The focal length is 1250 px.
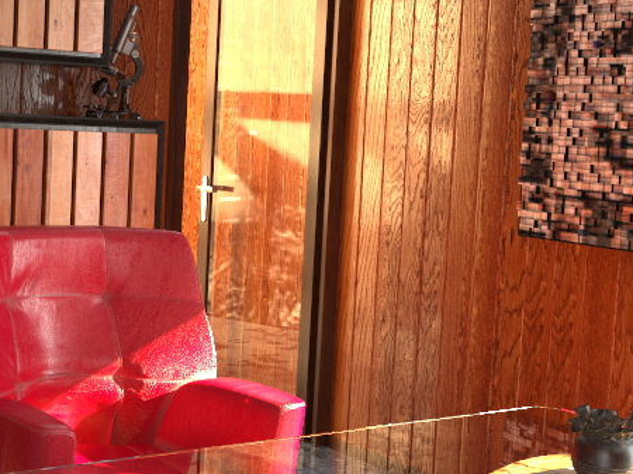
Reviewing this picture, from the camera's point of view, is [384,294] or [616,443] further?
[384,294]

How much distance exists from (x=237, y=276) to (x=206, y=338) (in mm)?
2140

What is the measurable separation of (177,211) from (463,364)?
108cm

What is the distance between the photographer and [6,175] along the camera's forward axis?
350cm

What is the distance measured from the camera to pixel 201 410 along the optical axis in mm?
2713

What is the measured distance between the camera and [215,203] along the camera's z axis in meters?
5.04

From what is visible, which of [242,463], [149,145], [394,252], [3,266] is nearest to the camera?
[242,463]

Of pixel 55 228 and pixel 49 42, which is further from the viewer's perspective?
pixel 49 42

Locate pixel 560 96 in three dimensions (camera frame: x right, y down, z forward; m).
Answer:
(0.71, -0.41, 3.69)

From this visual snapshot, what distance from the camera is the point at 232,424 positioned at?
2625mm

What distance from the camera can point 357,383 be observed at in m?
4.56

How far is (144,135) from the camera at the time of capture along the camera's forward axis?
3750mm

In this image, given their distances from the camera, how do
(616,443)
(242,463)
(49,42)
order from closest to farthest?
1. (616,443)
2. (242,463)
3. (49,42)

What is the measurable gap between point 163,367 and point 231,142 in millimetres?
2251

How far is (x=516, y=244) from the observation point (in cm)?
393

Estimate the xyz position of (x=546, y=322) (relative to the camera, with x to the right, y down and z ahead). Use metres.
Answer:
(0.70, 0.26, 3.83)

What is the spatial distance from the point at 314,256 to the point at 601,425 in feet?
9.27

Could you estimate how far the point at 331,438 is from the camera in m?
2.35

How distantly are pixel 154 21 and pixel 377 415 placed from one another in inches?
62.7

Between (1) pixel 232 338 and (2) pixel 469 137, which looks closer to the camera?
(2) pixel 469 137

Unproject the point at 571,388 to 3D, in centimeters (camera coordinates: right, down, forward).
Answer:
(76, 45, 376)

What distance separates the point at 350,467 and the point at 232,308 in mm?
2862

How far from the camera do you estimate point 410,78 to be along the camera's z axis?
4.32 m
